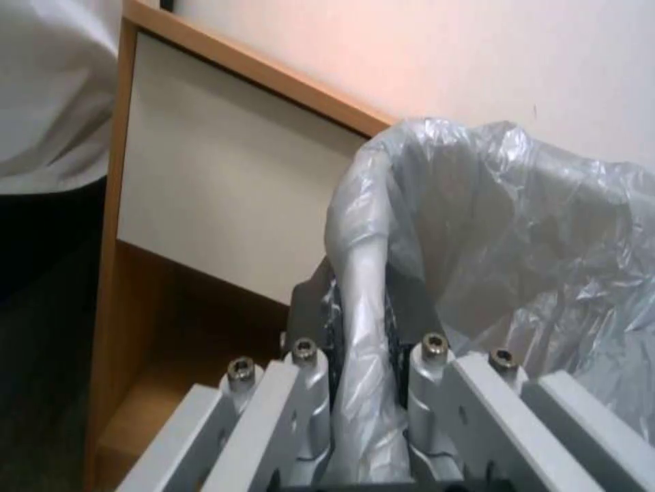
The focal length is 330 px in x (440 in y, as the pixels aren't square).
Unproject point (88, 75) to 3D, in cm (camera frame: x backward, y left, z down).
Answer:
(-32.2, 23.7, -13.1)

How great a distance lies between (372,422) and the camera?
0.100m

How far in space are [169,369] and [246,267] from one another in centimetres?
27.9

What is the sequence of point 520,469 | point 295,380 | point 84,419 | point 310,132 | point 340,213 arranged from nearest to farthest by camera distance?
point 520,469, point 295,380, point 340,213, point 310,132, point 84,419

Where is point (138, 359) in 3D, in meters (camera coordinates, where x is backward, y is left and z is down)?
(-0.471, 0.271, 0.114)

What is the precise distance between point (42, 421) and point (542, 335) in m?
0.603

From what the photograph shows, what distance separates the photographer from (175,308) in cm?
59.2

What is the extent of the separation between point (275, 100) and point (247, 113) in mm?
27

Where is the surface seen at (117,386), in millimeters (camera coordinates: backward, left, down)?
(-424, 272, 129)

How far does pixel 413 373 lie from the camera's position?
3.77 inches

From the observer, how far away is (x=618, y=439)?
68 mm

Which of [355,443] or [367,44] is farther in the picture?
[367,44]

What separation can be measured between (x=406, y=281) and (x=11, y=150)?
32.4 centimetres

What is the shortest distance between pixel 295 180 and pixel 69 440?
1.426 feet

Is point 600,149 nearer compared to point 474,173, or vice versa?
point 474,173

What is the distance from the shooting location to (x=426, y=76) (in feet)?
1.958

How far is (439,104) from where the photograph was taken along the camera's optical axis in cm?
61.2

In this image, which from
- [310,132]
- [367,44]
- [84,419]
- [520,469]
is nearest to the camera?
[520,469]

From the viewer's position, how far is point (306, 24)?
0.564 m

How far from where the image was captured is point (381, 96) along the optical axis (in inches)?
23.72

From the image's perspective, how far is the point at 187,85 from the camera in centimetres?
28.5

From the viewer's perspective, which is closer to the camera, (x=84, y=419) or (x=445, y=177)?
(x=445, y=177)

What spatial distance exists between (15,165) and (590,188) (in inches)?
15.71
